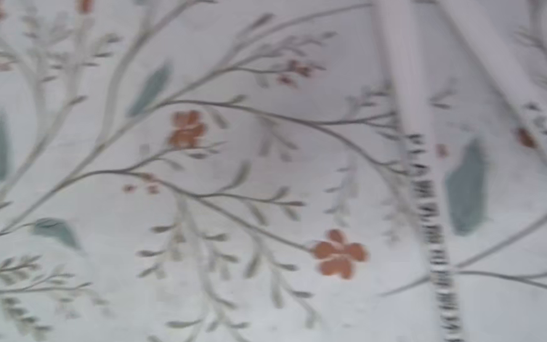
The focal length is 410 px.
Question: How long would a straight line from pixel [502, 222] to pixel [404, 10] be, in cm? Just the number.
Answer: 8.0

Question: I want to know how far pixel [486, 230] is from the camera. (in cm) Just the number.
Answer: 16.0

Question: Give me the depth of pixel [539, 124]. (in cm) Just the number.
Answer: 15.5

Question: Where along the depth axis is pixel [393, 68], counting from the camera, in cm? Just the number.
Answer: 16.0

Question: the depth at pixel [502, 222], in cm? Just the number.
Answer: 16.0

